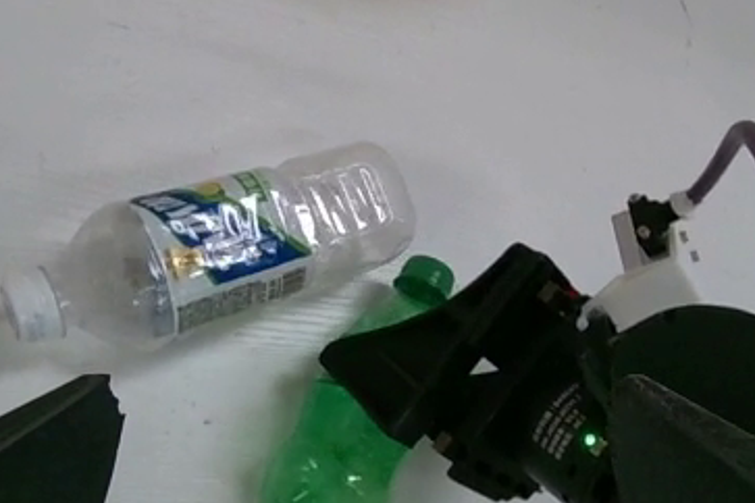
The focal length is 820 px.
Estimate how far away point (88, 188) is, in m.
0.405
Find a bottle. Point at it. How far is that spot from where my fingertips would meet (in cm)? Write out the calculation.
Where the fingertips would meet: at (360, 391), depth: about 14.9 cm
Bottle: at (171, 260), depth: about 34.8 cm
Forward = object depth - fingertip depth = 34.8 - 14.9 = 19.9 cm
Right of the fingertips: about -8.9 cm
Down from the fingertips: about -3.4 cm
Distance = sqrt(forward^2 + right^2 + down^2) = sqrt(19.9^2 + (-8.9)^2 + (-3.4)^2) = 22.1 cm
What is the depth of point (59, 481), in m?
0.125
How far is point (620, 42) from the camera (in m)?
0.619
